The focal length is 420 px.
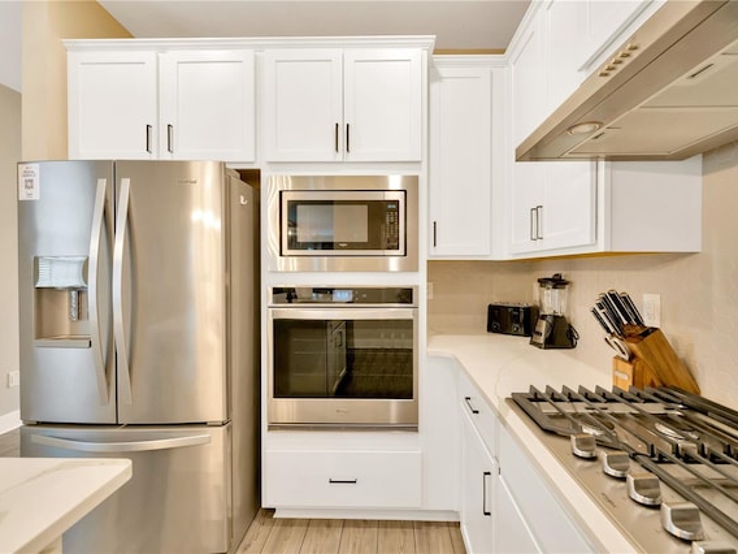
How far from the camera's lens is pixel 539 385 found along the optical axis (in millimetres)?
1515

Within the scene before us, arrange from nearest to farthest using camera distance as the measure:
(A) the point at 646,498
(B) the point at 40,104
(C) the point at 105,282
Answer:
(A) the point at 646,498
(C) the point at 105,282
(B) the point at 40,104

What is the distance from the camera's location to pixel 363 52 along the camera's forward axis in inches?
80.2

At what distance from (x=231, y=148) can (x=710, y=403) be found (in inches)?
83.7

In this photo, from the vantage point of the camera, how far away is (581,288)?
6.78 feet

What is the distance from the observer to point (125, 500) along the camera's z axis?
176 cm

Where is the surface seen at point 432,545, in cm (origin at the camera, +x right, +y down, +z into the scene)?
(30, 127, 198)

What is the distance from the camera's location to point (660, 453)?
0.87m

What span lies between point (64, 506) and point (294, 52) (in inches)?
79.7

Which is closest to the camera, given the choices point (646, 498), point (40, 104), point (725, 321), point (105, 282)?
point (646, 498)

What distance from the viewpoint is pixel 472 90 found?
220cm

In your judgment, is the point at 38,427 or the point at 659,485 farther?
the point at 38,427

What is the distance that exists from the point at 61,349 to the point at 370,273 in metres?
1.39

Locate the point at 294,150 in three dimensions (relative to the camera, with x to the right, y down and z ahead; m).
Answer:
(-0.37, -0.63, 2.06)

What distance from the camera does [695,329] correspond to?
133cm

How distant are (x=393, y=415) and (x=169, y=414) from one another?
3.32ft

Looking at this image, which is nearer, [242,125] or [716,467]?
[716,467]

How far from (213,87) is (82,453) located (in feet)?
5.82

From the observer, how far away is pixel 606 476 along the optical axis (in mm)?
836

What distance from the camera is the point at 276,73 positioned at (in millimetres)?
2056

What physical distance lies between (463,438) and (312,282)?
3.38ft

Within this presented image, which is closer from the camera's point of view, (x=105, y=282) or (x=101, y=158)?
(x=105, y=282)

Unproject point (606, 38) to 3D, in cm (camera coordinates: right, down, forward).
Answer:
(66, -66, 116)
